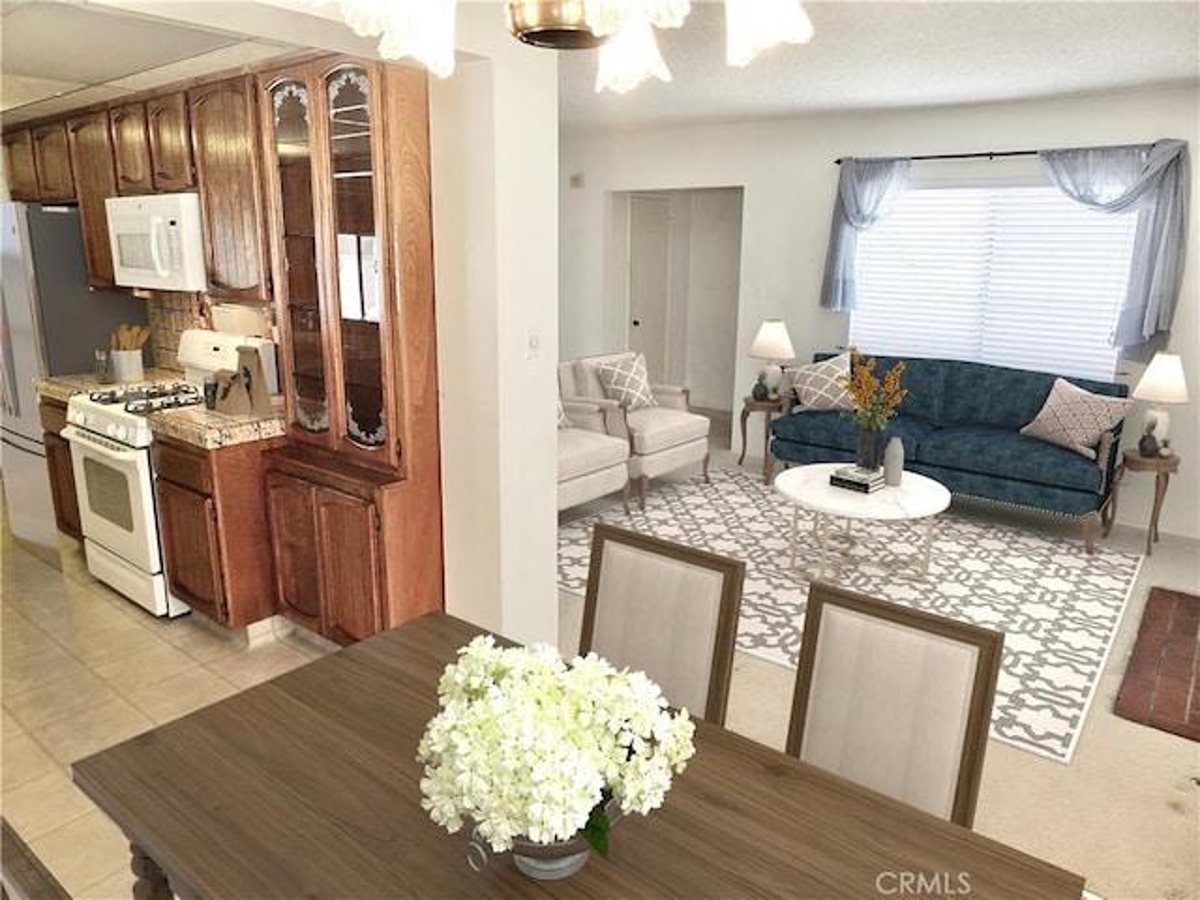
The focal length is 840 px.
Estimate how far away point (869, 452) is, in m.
4.383
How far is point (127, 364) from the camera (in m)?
4.355
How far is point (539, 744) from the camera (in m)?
1.151
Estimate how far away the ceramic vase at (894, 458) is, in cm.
432.0
